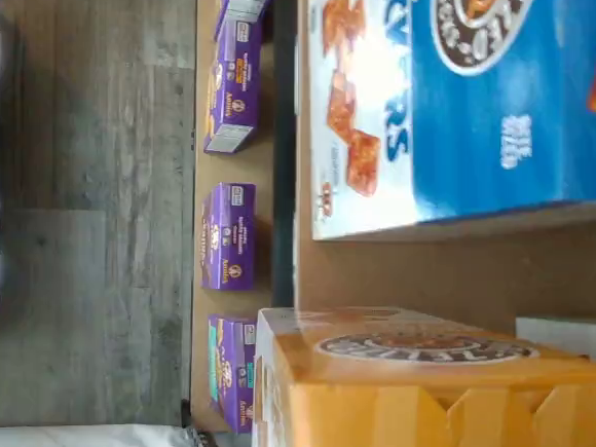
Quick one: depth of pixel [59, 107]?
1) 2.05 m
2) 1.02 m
2) 1.02 m
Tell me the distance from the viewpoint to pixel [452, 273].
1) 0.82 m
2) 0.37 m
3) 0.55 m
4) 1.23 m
2) 0.37 m
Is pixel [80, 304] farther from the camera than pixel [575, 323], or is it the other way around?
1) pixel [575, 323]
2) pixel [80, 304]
2) pixel [80, 304]
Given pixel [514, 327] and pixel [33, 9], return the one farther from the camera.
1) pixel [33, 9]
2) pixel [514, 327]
1) pixel [33, 9]
